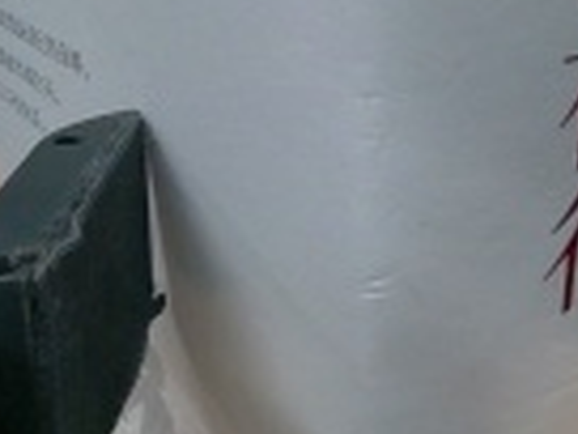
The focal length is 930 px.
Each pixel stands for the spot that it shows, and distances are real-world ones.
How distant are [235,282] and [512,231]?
2.8 cm

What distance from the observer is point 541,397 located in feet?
0.27

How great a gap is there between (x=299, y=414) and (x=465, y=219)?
0.03 m

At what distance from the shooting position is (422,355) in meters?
0.08

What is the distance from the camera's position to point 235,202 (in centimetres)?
8.3

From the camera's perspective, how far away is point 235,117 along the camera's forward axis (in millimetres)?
79

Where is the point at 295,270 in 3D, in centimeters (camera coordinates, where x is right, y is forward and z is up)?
(0.1, 7.9, -0.4)

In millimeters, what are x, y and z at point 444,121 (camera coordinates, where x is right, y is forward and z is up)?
(11, 66, 7)

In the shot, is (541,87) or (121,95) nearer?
(541,87)

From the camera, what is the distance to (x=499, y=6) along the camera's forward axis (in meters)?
0.06

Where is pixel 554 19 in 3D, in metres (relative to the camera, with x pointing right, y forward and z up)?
(0.019, 0.065, 0.014)

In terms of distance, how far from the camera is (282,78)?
0.234 ft

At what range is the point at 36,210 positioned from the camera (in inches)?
2.98

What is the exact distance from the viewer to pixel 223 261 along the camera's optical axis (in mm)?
88

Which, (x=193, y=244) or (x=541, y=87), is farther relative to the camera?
(x=193, y=244)

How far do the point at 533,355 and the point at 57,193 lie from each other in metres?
0.04

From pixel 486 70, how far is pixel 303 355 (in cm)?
3.1

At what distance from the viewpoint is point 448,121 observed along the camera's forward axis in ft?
0.22
